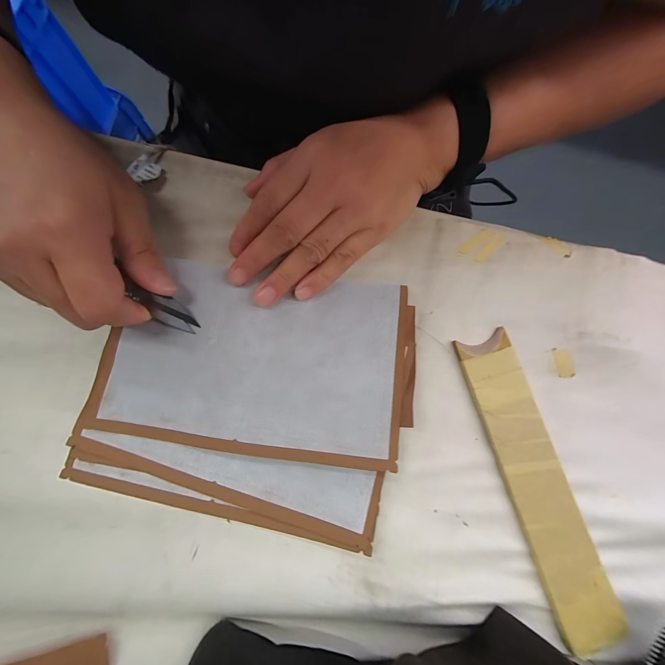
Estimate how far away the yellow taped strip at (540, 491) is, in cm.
16.9
